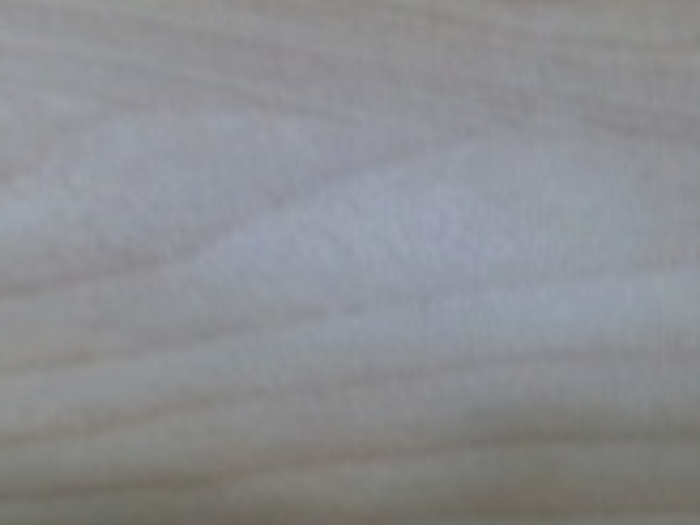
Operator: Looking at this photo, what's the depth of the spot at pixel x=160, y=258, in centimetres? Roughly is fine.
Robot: That's 13 centimetres.
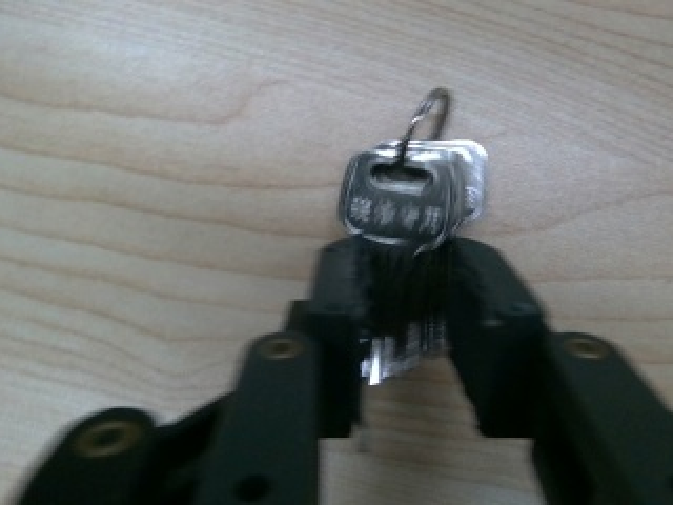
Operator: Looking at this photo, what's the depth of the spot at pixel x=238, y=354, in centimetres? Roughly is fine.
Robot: That's 11 centimetres.
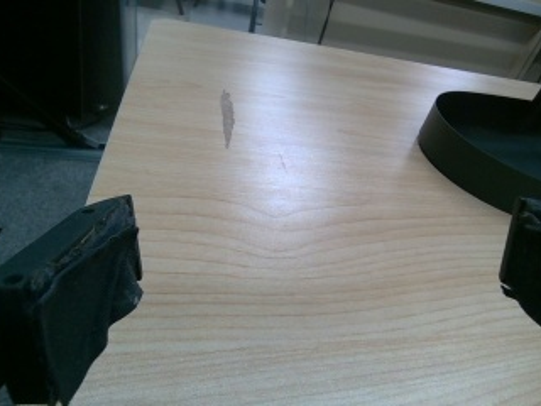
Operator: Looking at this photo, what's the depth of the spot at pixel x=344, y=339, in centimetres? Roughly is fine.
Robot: That's 15 centimetres.
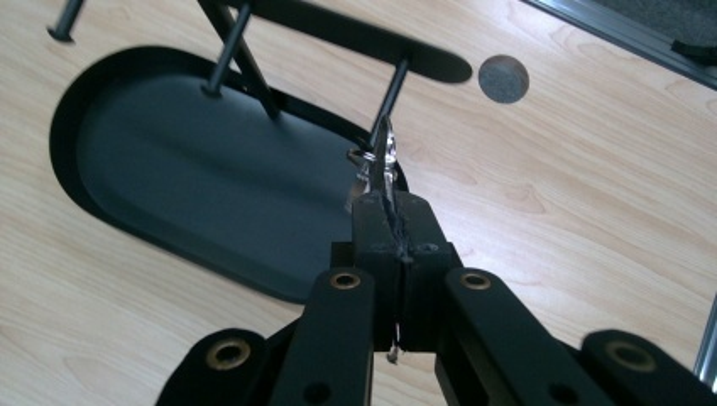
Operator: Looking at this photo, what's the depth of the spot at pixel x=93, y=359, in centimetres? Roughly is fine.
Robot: That's 29 centimetres.
